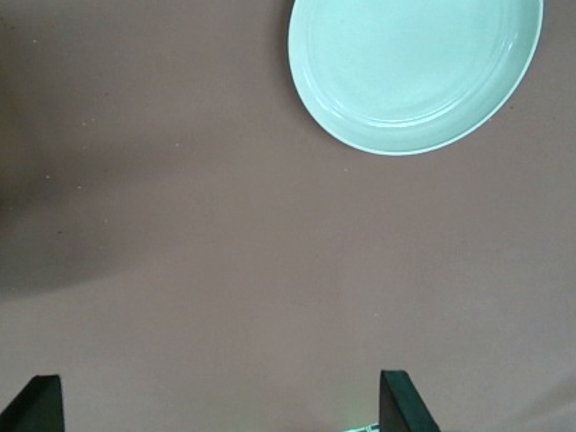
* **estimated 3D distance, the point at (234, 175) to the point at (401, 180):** 15.5 cm
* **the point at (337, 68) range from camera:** 42.4 cm
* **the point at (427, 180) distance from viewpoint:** 50.4 cm
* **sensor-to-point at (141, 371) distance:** 58.4 cm
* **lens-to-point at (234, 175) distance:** 47.3 cm
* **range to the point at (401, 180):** 50.0 cm
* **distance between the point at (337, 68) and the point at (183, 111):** 13.0 cm
